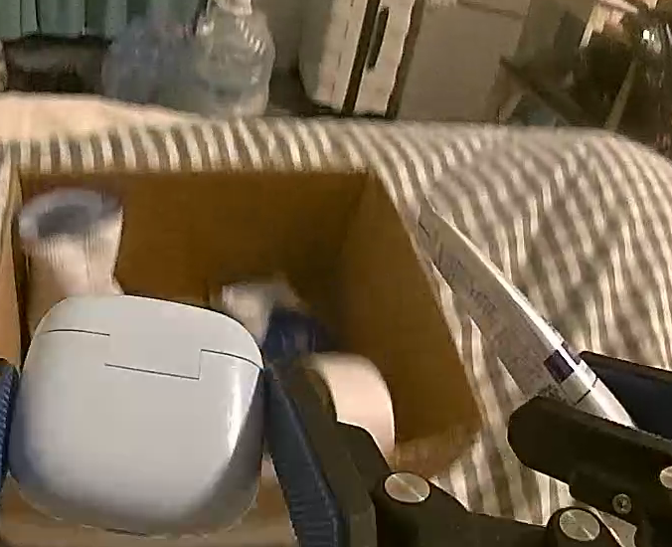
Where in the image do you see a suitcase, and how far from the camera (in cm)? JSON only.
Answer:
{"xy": [362, 26], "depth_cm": 183.7}

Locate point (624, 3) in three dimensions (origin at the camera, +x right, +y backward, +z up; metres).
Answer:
(1.149, -1.948, 0.917)

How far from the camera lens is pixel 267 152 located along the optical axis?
521 millimetres

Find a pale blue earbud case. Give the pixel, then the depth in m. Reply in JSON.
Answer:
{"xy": [138, 419], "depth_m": 0.102}

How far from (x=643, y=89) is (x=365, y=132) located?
1.153m

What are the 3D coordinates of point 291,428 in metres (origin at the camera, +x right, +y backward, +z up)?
(-0.007, -0.105, -0.027)

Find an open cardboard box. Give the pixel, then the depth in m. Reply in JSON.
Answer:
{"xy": [402, 274], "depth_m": 0.350}

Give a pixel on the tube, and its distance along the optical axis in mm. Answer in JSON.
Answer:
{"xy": [511, 324], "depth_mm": 149}

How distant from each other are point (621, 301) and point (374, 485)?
400 mm

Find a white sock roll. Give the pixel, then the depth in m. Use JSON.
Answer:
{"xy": [69, 245], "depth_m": 0.285}

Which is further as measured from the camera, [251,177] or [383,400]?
[251,177]

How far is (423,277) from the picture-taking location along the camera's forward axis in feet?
1.082

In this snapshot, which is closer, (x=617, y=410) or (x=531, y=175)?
(x=617, y=410)

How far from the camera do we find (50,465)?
0.306ft

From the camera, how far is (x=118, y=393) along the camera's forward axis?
0.338ft

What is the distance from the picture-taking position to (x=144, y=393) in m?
0.105

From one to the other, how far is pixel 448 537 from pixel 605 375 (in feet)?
0.307

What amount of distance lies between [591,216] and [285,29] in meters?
1.990

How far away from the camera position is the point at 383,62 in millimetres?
1933

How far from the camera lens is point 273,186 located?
365 mm

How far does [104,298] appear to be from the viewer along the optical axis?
0.116 metres

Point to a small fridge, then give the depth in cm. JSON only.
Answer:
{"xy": [471, 6], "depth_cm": 188.7}
